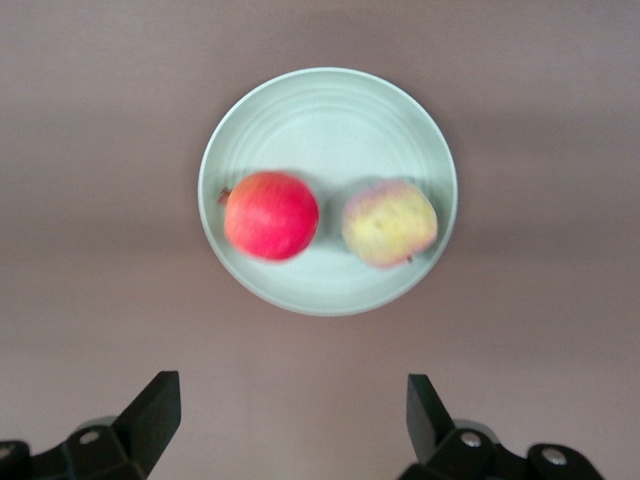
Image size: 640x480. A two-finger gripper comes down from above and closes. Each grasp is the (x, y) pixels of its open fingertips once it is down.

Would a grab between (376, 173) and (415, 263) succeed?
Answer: Yes

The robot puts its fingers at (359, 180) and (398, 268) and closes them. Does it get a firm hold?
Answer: Yes

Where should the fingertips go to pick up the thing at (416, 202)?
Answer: [[337, 238], [439, 207]]

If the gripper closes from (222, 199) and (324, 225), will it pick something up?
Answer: Yes

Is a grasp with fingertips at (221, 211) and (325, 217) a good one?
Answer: Yes

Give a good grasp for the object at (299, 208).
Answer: [[223, 190], [319, 237]]

